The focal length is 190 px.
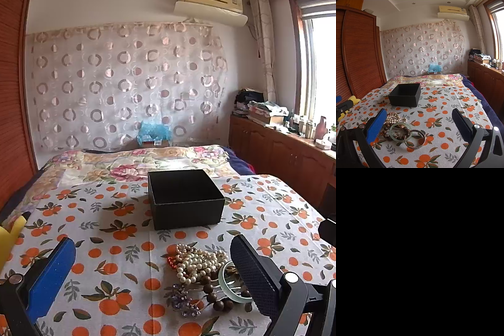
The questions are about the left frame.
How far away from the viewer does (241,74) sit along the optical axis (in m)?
2.137

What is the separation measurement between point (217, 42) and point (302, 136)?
56.97 inches

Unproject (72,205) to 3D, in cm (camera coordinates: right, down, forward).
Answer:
(-21.3, 8.1, 38.6)

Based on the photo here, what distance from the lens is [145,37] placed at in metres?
1.766

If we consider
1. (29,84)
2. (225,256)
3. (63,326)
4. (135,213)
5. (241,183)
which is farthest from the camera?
(29,84)

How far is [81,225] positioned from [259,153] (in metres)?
1.892

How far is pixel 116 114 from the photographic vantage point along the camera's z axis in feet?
6.711

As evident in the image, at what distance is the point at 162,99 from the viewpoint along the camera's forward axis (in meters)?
2.109

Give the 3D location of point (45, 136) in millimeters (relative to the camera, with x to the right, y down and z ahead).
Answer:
(-1427, -399, 1915)

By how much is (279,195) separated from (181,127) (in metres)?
1.887

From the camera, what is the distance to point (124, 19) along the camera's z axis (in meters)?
1.636

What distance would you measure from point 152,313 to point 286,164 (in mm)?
1679

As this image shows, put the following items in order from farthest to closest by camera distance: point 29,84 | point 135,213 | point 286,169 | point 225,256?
1. point 29,84
2. point 286,169
3. point 135,213
4. point 225,256

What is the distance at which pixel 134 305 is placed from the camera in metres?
0.193

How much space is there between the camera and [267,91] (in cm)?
190.0

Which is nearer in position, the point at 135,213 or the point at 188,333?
the point at 188,333

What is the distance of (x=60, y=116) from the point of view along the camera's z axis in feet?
6.161

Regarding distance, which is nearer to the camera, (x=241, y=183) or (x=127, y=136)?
(x=241, y=183)

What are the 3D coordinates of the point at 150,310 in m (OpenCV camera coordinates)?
(-0.019, 0.175, 0.188)

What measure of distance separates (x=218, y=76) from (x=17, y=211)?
2324 millimetres

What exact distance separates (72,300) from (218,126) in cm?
237.1

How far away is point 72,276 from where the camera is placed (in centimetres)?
22.0
